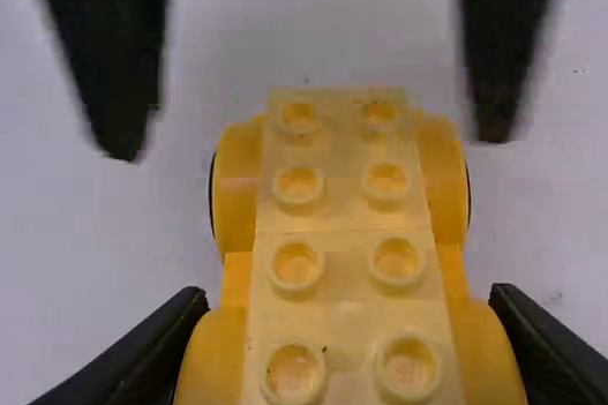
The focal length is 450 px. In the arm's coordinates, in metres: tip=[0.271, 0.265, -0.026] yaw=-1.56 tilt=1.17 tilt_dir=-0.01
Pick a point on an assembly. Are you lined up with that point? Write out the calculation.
Assembly: pixel (348, 262)
Spot straight below the gripper: (354, 312)
Offset right in the image ≈ -0.002 m
Offset up in the image ≈ -0.003 m
Image right, in the arm's axes = (cos(yaw), sin(yaw)) = (cos(-1.56), sin(-1.56)) = (0.011, -1.000)
Image up, in the arm's axes = (-sin(yaw), cos(yaw)) = (1.000, 0.011)
Move = offset right * image right + offset up * image up = -0.002 * (0.011, -1.000) + (-0.003) * (1.000, 0.011) = (-0.003, 0.002) m
Target = tip + move = (0.271, 0.265) + (-0.003, 0.002) = (0.268, 0.267) m
Distance to move = sqrt((-0.003)^2 + 0.002^2) = 0.004 m
Lined up (within 0.02 m)? 0.004 < 0.02, so yes
